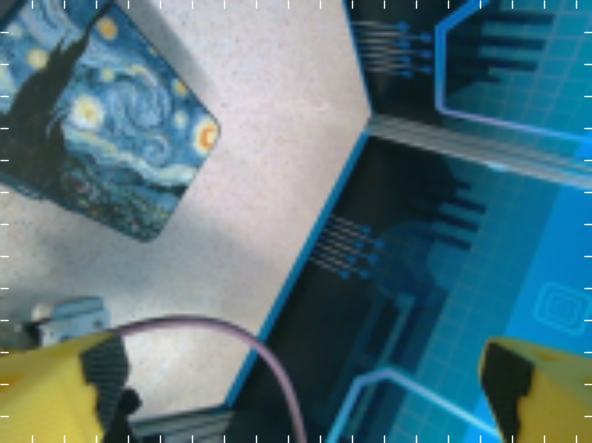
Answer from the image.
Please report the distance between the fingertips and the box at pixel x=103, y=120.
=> 22.6 cm.
